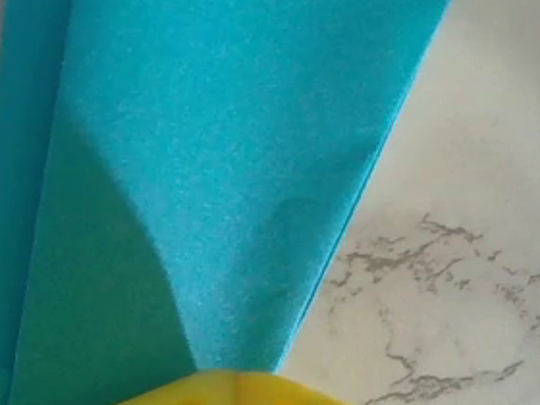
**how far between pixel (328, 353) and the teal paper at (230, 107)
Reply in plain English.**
Straight line: 1.5 inches.

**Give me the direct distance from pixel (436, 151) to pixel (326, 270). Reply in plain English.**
roughly 1.0 inches

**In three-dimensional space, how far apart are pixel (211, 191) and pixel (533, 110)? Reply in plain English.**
Approximately 2.6 inches.

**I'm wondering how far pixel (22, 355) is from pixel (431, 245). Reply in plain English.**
They're about 2.5 inches apart.

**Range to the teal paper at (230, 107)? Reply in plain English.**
The camera is 3.5 inches from the teal paper at (230, 107).

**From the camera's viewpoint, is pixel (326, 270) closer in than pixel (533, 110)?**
Yes.

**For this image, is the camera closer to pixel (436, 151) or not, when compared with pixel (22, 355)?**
No.

